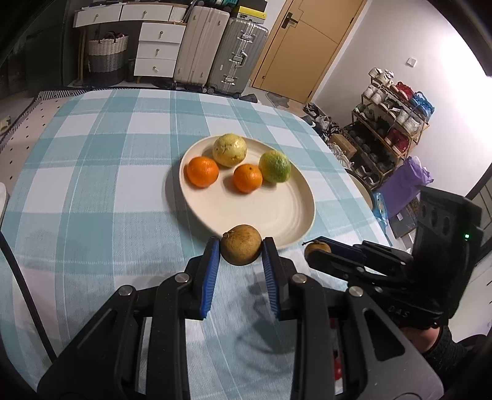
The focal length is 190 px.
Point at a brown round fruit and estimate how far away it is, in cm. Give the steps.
Location: (240, 243)
Edges: (240, 224), (240, 265)
Span in pixels = 265 - 224 = 41 px
True span ≈ 2.7 cm
Distance from the camera = focal length · true span / span in pixels = 190 · 2.7 / 41 = 12.5 cm
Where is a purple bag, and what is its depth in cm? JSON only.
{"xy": [398, 190], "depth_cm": 111.3}
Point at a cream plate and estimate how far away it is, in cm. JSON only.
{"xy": [280, 210], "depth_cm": 27.0}
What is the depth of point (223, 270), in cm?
19.0
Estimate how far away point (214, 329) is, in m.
0.146
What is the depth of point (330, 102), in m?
2.054
